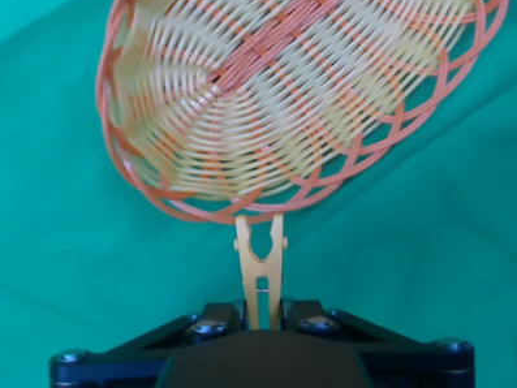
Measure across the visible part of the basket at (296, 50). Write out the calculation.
True size ≈ 17.6 cm
Opposite edges: (98, 71), (469, 71)
Size in the image = 469 - 98 = 371 px
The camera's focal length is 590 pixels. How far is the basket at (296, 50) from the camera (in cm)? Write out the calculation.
Distance from the camera = focal length * true size / size in the image = 590 * 17.6 / 371 = 28.0 cm
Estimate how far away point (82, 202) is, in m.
0.292
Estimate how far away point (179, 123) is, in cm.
28.2
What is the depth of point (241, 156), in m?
0.297
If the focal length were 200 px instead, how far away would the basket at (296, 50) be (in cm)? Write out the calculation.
Distance from the camera = focal length * true size / size in the image = 200 * 17.6 / 371 = 9.5 cm
